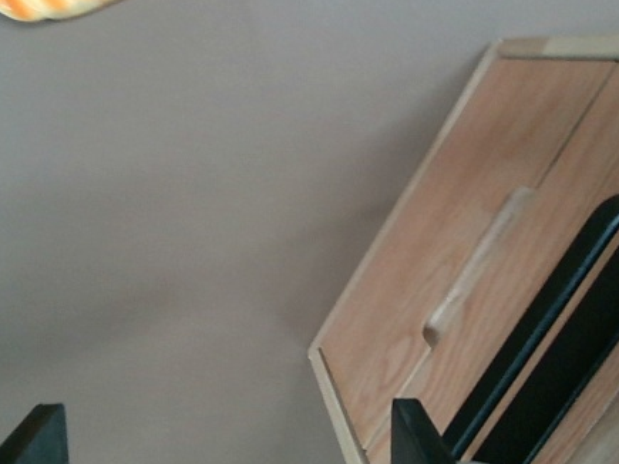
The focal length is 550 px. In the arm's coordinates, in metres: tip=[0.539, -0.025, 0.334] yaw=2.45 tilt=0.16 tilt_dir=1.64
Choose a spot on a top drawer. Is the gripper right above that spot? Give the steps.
Top drawer: at (548, 283)
Going straight down, the gripper lands at: (206, 168)
Offset right in the image ≈ 0.152 m
Offset up in the image ≈ -0.011 m
Image right, in the arm's axes = (cos(yaw), sin(yaw)) = (cos(2.45), sin(2.45)) = (-0.770, 0.638)
Image up, in the arm's axes = (-sin(yaw), cos(yaw)) = (-0.638, -0.770)
Move = offset right × image right + offset up × image up = 0.152 × (-0.770, 0.638) + (-0.011) × (-0.638, -0.770) = (-0.110, 0.105) m
New position = tip + move = (0.539, -0.025) + (-0.110, 0.105) = (0.429, 0.080) m
Distance to move = √((-0.110)² + 0.105²) = 0.152 m
Lined up (within 0.02 m)? 0.152 ≥ 0.02, so no
